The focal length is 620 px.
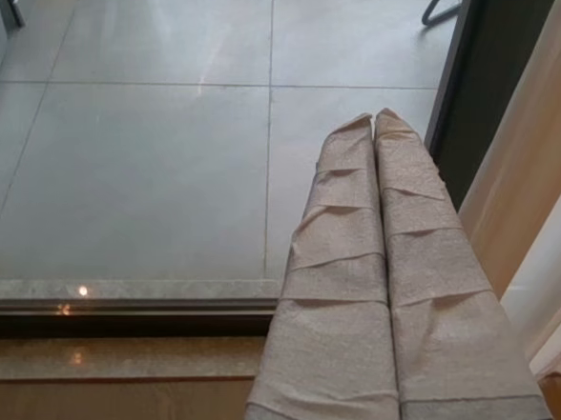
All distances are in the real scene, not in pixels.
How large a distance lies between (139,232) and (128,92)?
0.42 meters

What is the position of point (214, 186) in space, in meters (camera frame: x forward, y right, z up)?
(1.444, -0.147, 0.055)

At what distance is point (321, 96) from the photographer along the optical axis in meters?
1.60

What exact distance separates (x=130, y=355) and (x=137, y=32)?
36.57 inches

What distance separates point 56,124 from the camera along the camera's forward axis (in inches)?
60.57

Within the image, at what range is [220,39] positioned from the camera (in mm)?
1717

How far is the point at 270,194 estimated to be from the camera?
1.43 metres

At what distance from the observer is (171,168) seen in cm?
147.1

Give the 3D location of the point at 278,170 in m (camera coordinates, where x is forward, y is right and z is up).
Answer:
(1.471, 0.000, 0.095)

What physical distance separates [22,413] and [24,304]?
197 mm

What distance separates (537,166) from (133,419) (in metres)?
0.88

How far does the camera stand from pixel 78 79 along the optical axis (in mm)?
1621

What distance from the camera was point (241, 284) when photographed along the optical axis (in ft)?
4.27

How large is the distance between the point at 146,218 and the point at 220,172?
201 millimetres

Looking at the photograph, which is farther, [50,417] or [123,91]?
[123,91]

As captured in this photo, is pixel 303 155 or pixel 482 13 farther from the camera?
pixel 303 155

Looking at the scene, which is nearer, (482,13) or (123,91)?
(482,13)

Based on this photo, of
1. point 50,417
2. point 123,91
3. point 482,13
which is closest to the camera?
point 482,13

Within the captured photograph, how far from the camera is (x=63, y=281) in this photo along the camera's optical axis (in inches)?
51.95

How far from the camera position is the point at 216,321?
48.08 inches

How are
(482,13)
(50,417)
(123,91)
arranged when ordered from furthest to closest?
(123,91) → (50,417) → (482,13)

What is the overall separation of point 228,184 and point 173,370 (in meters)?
0.44

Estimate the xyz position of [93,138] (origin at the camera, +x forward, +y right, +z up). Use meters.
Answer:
(1.514, -0.443, 0.173)
